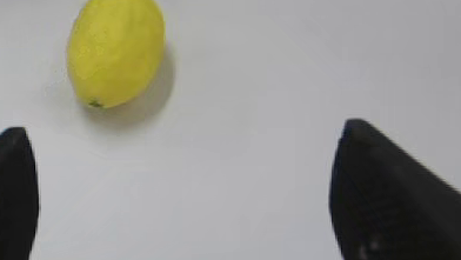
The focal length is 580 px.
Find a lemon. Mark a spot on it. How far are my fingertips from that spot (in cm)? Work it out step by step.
Where the fingertips would meet: pixel (188, 171), depth ~ 12.1 cm
Lemon: pixel (118, 47), depth ~ 32.6 cm
Ahead = object depth - fingertip depth = 32.6 - 12.1 = 20.5 cm
Right of the fingertips ~ -4.2 cm
Down from the fingertips ~ -2.7 cm
Distance = sqrt(ahead**2 + right**2 + down**2) = sqrt(20.5**2 + (-4.2)**2 + (-2.7)**2) = 21.1 cm
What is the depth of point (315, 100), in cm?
37.9
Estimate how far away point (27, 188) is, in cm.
11.4
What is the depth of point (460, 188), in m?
0.349
